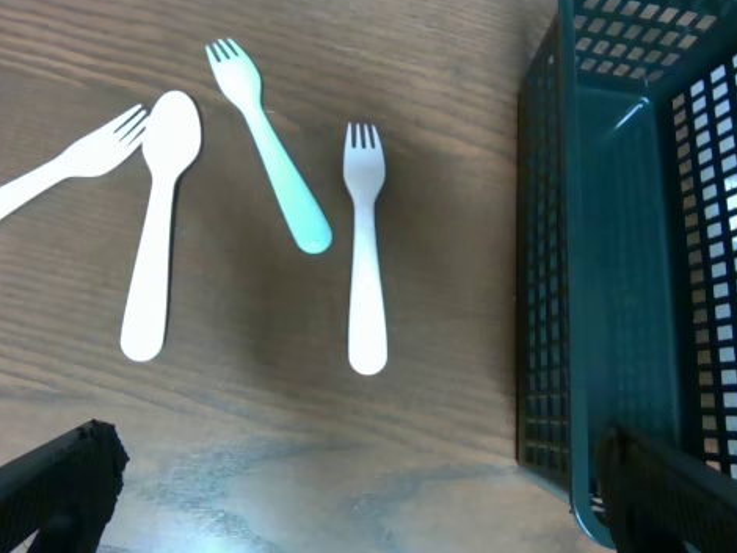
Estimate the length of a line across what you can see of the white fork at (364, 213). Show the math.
Physical size ≈ 15.8 cm
Endpoints: (364, 124), (366, 373)
Size in the image = √((366 - 364)² + (373 - 124)²) = 249 px
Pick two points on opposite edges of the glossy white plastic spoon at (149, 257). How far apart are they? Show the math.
Physical size ≈ 16.5 cm
Endpoints: (131, 358), (181, 92)
Size in the image = √((181 - 131)² + (358 - 92)²) = 271 px
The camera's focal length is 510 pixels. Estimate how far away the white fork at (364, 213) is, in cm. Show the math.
Distance = focal length × physical size / size in the image = 510 × 15.8 / 249 = 32.4 cm
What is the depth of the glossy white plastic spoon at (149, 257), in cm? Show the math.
Distance = focal length × physical size / size in the image = 510 × 16.5 / 271 = 31.1 cm
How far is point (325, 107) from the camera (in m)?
0.332
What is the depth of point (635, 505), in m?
0.083
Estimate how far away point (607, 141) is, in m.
0.349
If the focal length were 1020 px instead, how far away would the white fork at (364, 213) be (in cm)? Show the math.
Distance = focal length × physical size / size in the image = 1020 × 15.8 / 249 = 64.7 cm
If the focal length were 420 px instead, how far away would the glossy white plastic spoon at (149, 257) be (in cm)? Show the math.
Distance = focal length × physical size / size in the image = 420 × 16.5 / 271 = 25.6 cm
